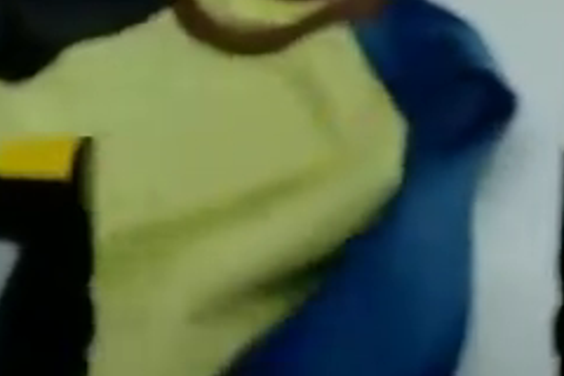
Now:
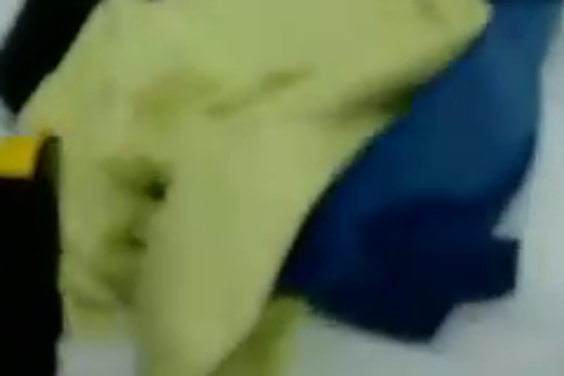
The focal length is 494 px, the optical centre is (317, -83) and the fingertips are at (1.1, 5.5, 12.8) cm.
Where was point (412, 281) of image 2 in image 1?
out of view
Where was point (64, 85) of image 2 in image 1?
out of view
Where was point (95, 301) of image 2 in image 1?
out of view
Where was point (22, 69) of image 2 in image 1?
out of view
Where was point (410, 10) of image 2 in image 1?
[305, 123]
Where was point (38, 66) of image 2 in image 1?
out of view
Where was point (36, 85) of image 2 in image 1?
out of view
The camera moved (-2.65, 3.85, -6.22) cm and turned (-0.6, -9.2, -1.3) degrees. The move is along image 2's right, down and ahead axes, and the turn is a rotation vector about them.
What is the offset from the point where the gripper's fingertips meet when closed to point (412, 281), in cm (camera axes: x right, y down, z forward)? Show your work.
Match in image 1: out of view, so can't triangulate
Depth ≈ 14.0 cm
Right of the camera ≈ 3.4 cm
Down from the camera ≈ 13.1 cm
Offset = (right, down, depth) - fingertips = (3.4, 13.1, 14.0) - (1.1, 5.5, 12.8) = (2.3, 7.6, 1.2) cm
Between the fingers? no
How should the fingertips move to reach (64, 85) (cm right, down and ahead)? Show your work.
Match in image 1: out of view, so can't triangulate
Depth ≈ 26.1 cm
Right of the camera ≈ -15.4 cm
Down from the camera ≈ 10.3 cm
Offset = (right, down, depth) - fingertips = (-15.4, 10.3, 26.1) - (1.1, 5.5, 12.8) = (-16.5, 4.8, 13.3) cm
Between the fingers? no
